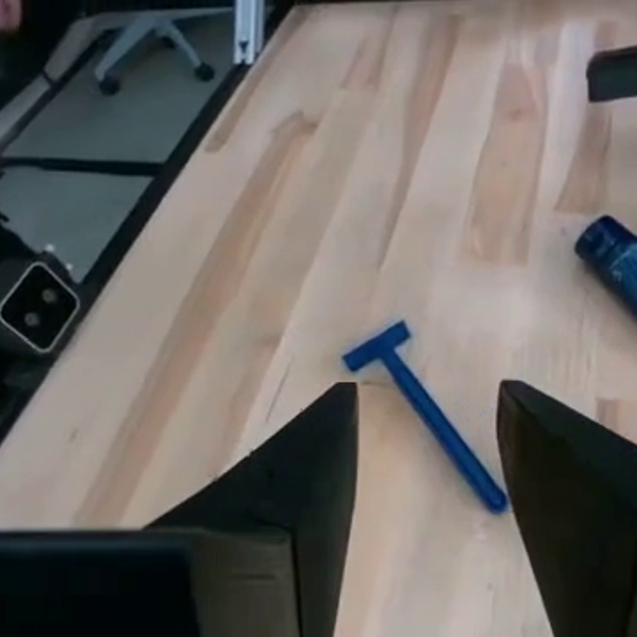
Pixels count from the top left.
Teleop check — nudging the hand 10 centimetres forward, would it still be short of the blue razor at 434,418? Yes
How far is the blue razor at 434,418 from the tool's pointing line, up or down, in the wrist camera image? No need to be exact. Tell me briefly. I'd say 9 centimetres down.
